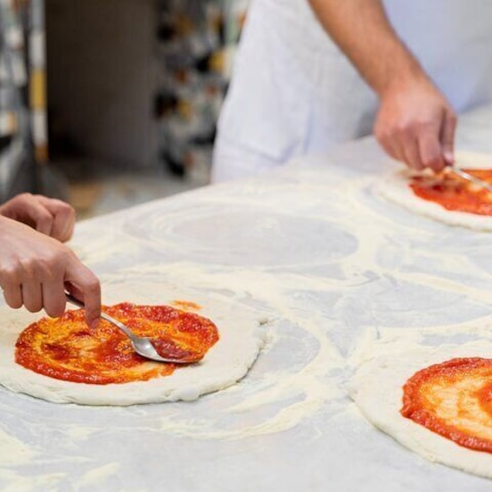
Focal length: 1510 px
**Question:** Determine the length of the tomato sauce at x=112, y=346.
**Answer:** 0.7 ft

